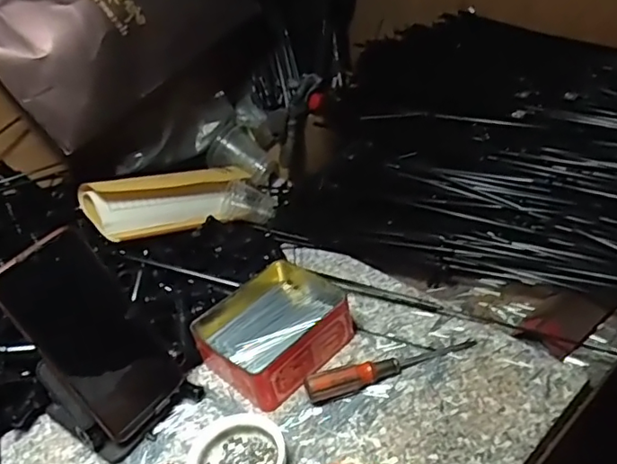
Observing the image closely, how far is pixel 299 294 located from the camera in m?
0.57

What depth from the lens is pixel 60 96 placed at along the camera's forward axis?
58.1 cm

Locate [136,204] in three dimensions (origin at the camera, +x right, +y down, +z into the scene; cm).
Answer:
(-19.3, -3.1, 62.9)

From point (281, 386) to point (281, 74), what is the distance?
450 millimetres

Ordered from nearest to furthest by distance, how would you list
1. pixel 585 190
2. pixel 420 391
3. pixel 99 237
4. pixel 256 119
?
pixel 420 391
pixel 585 190
pixel 99 237
pixel 256 119

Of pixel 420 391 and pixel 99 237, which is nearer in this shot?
pixel 420 391

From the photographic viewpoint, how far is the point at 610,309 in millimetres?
528

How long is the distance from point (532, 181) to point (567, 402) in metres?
0.23

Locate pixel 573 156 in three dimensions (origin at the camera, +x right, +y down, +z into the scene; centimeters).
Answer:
(26.0, -7.3, 55.2)

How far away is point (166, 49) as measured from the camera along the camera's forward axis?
617mm

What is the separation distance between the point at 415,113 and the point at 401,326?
0.26m

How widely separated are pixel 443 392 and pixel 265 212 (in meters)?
0.34

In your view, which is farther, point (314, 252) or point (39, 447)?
point (314, 252)

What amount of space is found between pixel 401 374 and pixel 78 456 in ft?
0.93

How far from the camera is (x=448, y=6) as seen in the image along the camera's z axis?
0.74m

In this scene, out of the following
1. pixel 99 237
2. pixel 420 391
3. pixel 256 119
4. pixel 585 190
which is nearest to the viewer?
pixel 420 391

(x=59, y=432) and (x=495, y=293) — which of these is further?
(x=495, y=293)

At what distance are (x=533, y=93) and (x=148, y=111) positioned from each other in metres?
0.45

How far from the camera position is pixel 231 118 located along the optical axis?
0.76m

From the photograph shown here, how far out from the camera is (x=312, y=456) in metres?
0.43

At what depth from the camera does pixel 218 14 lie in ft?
2.07

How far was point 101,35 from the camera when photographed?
589mm

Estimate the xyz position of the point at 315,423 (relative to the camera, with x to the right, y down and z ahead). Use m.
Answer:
(0.006, 0.157, 0.456)
